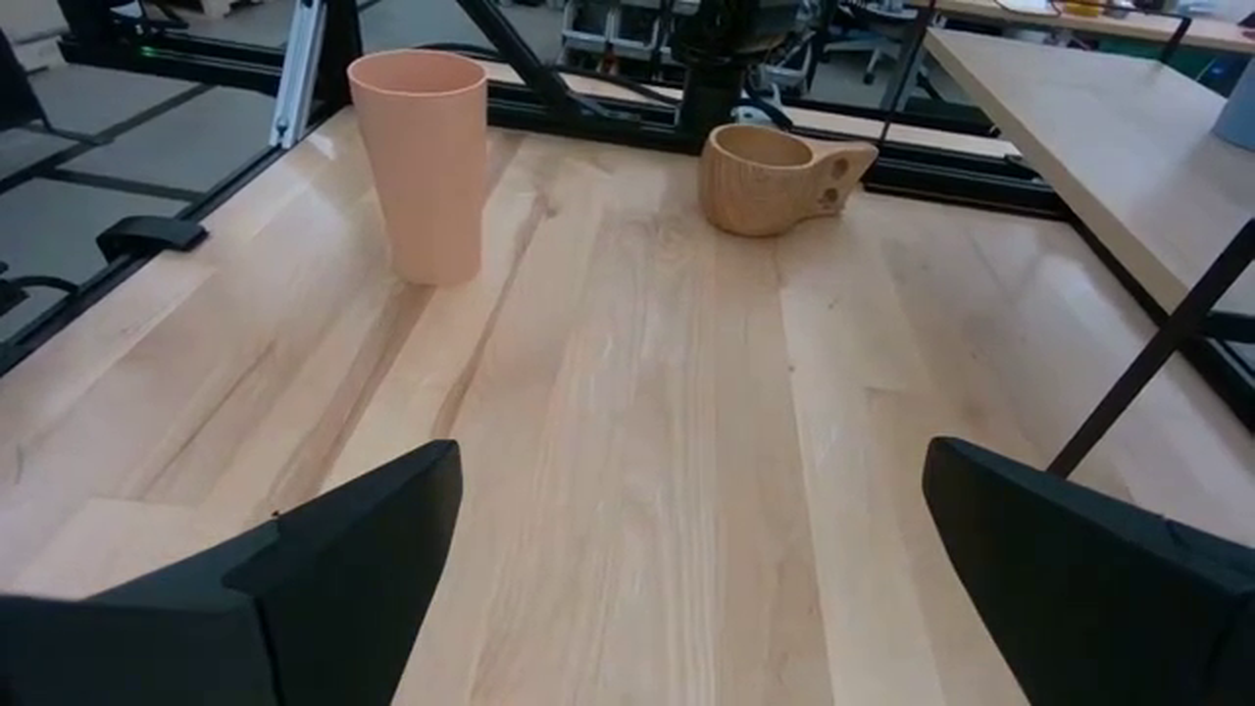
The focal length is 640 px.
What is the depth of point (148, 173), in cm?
209.8
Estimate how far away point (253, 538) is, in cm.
6.9
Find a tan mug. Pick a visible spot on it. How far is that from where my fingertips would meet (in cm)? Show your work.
Where the fingertips would meet: pixel (691, 464), depth ≈ 10.9 cm
Tan mug: pixel (777, 179), depth ≈ 47.9 cm
Forward = object depth - fingertip depth = 47.9 - 10.9 = 37.0 cm
Right of the fingertips ≈ 10.1 cm
Down from the fingertips ≈ -15.3 cm
Total distance = √(forward² + right² + down²) = √(37.0² + 10.1² + (-15.3)²) = 41.3 cm
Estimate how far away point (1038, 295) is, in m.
0.50
